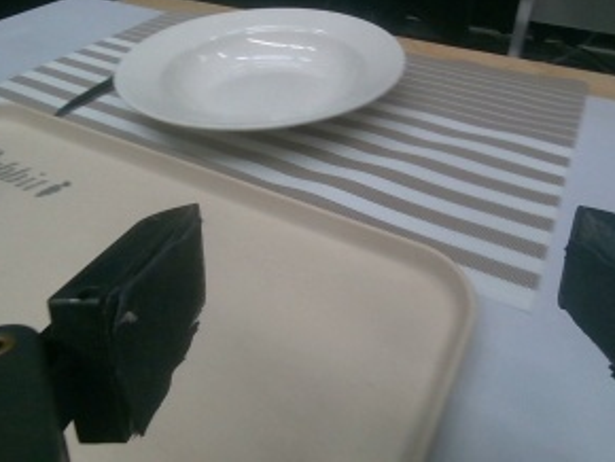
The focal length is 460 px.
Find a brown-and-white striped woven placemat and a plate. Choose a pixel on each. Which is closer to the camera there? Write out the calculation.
Brown-and-white striped woven placemat: pixel (437, 164), depth ≈ 29.8 cm
Plate: pixel (272, 66), depth ≈ 39.7 cm
Depths: 29.8 < 39.7
Answer: brown-and-white striped woven placemat
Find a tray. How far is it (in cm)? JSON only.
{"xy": [317, 371], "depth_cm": 18.8}
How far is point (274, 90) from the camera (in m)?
0.365
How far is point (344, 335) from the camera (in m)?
0.201
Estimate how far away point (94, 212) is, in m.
0.264
